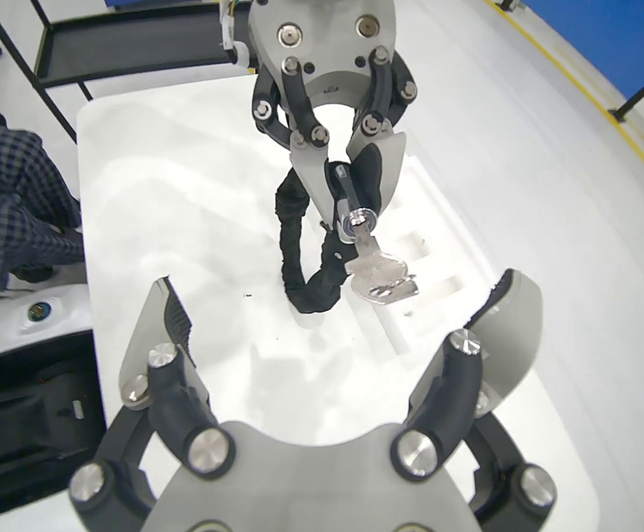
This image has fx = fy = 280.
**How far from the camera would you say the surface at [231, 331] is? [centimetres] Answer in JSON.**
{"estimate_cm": 40}

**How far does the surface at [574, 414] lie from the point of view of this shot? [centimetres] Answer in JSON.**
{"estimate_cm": 103}

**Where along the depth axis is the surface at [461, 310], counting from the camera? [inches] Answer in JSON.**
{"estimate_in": 17}

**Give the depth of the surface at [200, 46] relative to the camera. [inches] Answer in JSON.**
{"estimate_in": 35}

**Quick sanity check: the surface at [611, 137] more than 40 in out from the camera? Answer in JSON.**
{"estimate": true}

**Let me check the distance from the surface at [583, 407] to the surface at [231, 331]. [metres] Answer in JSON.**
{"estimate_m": 1.46}

